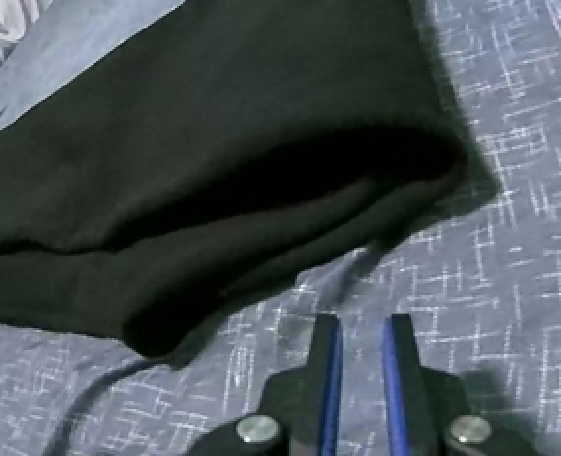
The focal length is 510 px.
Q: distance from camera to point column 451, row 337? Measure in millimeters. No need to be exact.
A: Approximately 146 mm
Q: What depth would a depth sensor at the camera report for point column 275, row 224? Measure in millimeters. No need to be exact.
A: Approximately 186 mm
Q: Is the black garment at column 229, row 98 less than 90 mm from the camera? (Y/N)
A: N
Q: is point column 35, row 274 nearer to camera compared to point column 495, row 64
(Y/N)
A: N
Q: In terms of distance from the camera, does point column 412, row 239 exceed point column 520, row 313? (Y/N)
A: Y
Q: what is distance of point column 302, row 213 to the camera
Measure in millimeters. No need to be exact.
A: Approximately 184 mm
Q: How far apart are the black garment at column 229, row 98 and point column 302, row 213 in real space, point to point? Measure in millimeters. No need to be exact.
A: Approximately 59 mm
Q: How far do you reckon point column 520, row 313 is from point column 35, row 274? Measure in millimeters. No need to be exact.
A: Approximately 251 mm
